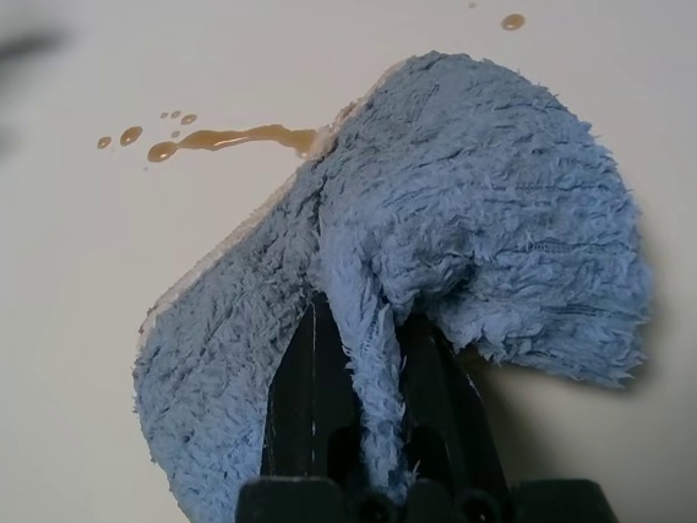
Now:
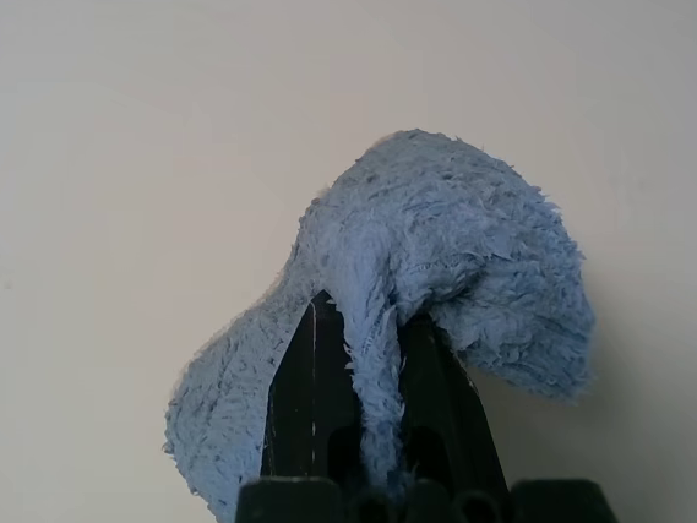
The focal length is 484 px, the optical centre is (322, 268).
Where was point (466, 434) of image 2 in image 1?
on the gripper
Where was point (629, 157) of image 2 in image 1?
out of view
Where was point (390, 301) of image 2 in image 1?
moved
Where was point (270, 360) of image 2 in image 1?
moved
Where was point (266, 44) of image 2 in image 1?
out of view
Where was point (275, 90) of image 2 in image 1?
out of view
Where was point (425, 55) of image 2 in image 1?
out of view
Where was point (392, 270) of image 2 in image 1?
moved
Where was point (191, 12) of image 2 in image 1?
out of view
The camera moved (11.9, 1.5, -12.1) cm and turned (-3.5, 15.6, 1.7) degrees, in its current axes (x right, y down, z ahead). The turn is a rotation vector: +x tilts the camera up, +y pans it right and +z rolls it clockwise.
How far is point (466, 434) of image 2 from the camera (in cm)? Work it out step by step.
Match in image 1: it moves with the camera, so can't triangulate
Depth ≈ 7.9 cm
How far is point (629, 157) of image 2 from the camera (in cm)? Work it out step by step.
Match in image 1: out of view, so can't triangulate
Depth ≈ 21.3 cm
